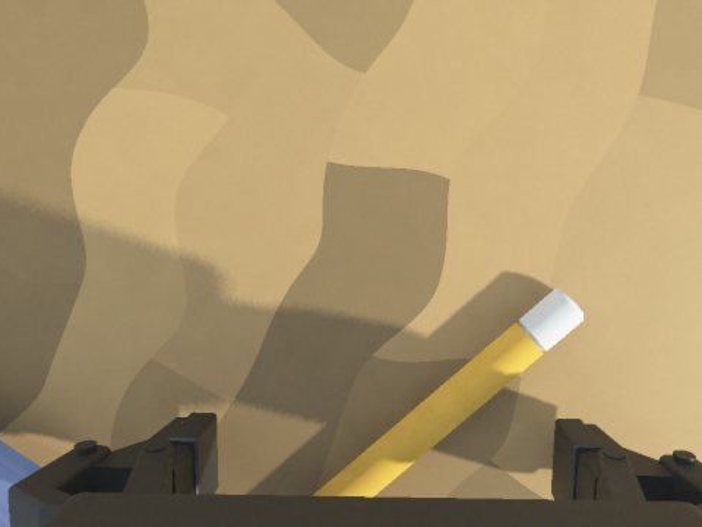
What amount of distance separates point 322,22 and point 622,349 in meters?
0.112

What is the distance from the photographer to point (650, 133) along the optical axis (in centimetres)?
14.3

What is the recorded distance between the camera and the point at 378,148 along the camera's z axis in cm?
14.9

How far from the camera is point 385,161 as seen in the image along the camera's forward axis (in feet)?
0.489

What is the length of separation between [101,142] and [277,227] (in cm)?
4.8

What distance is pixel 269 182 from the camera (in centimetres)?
15.2

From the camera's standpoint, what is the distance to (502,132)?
14.6cm

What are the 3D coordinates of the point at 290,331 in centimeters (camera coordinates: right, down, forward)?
(-1.6, 1.8, 15.7)

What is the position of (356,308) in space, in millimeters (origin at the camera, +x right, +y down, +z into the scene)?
(1, 12, 155)

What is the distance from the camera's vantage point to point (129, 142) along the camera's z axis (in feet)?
0.503

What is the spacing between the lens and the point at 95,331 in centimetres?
16.1

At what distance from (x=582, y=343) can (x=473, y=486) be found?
0.049m

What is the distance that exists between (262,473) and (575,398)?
0.086 metres

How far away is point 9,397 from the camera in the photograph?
6.51 inches
